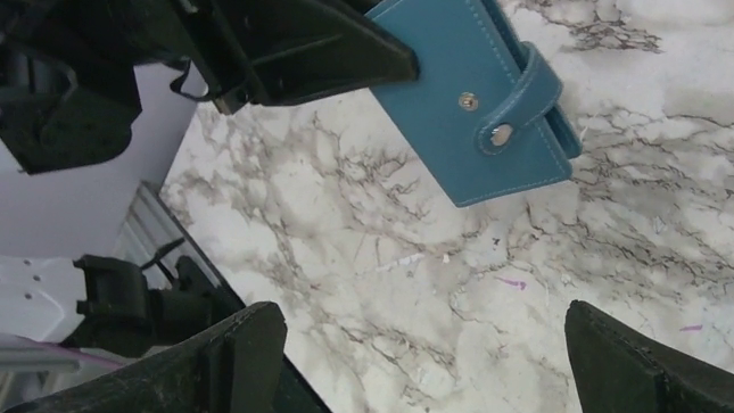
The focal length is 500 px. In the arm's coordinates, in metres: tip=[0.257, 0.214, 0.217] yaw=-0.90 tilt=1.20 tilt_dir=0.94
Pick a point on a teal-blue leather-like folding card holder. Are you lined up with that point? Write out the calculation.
Teal-blue leather-like folding card holder: at (478, 117)
Spot straight below the gripper: (612, 341)
Gap right in the image ≈ -0.008 m
Gap up in the image ≈ 0.090 m
Image right, in the arm's axes = (cos(yaw), sin(yaw)) = (cos(-0.90), sin(-0.90)) = (0.622, -0.783)
Image up, in the arm's axes = (-sin(yaw), cos(yaw)) = (0.783, 0.622)
Move = gap right × image right + gap up × image up = -0.008 × (0.622, -0.783) + 0.090 × (0.783, 0.622) = (0.065, 0.062) m
New position = tip + move = (0.257, 0.214) + (0.065, 0.062) = (0.322, 0.276) m
Length of the move = √(0.065² + 0.062²) = 0.090 m
Lined up (within 0.02 m)? 0.090 ≥ 0.02, so no
